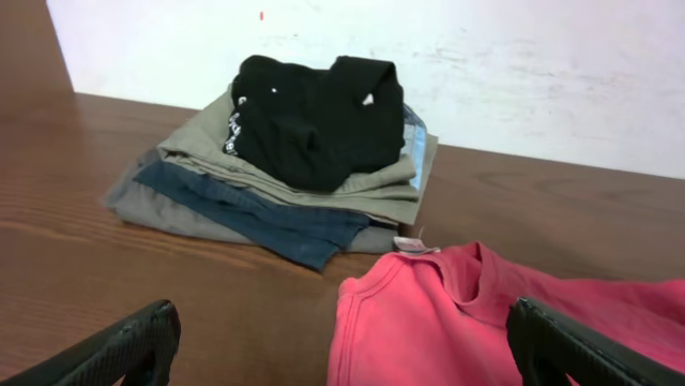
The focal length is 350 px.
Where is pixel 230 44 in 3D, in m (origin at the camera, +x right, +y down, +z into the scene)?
(-0.183, -0.238, 0.552)

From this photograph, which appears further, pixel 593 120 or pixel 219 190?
pixel 593 120

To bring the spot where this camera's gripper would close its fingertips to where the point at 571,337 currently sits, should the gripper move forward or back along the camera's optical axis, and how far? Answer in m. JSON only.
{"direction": "back", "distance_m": 0.024}

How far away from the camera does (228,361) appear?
243 millimetres

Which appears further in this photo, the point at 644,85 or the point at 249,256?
the point at 644,85

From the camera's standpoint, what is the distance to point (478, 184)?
19.74 inches

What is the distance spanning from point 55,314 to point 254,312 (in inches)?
5.77

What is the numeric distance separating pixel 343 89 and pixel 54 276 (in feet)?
1.081

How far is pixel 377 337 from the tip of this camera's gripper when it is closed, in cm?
17.8

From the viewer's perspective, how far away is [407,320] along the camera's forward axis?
0.882ft

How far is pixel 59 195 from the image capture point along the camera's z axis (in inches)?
14.82

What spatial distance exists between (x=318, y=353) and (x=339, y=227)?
0.391 ft

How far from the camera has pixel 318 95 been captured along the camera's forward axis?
0.400 metres

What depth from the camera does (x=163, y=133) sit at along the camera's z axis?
0.525 metres

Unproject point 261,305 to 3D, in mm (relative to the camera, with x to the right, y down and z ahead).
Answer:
(-69, 92, 287)

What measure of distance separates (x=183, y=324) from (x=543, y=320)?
26.0 centimetres

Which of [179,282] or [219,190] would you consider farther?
[219,190]

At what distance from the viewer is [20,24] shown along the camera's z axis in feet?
1.704

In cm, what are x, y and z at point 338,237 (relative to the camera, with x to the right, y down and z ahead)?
(-0.6, 4.2, 33.7)

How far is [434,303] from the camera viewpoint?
0.916 ft

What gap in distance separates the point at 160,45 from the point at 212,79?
9.6 cm

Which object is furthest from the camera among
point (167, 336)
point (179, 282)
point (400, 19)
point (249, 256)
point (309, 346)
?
point (400, 19)

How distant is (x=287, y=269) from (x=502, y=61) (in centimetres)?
44.3

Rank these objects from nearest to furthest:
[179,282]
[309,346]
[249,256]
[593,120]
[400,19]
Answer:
[309,346] < [179,282] < [249,256] < [400,19] < [593,120]

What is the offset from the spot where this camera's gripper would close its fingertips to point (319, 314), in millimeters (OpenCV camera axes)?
(-20, 65, 190)

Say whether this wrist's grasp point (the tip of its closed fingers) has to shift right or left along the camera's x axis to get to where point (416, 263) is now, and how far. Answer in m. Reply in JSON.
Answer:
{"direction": "right", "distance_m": 0.063}

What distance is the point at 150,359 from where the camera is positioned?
8.2 cm
